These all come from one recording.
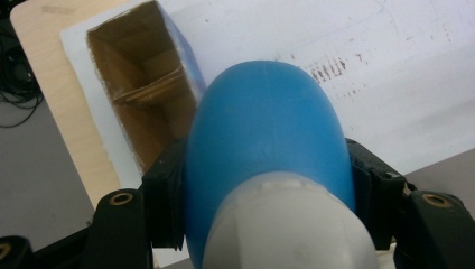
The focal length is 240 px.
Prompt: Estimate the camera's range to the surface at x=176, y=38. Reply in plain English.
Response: That's 12.0 in.

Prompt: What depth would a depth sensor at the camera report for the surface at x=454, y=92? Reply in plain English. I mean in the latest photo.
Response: The depth is 17.6 in.

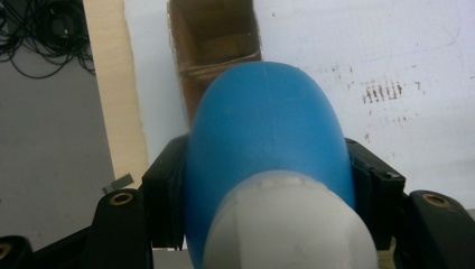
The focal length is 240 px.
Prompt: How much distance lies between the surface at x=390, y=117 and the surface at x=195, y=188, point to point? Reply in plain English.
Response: That's roughly 18.5 in.

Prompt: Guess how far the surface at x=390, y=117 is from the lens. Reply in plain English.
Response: Its depth is about 17.5 in.

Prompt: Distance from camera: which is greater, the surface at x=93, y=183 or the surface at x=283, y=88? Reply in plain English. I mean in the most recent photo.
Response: That would be the surface at x=93, y=183.

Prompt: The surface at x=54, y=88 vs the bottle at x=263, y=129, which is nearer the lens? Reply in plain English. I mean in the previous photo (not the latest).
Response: I'd say the bottle at x=263, y=129.

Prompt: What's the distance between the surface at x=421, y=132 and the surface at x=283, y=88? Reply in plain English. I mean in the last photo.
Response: Just about 18.7 in.

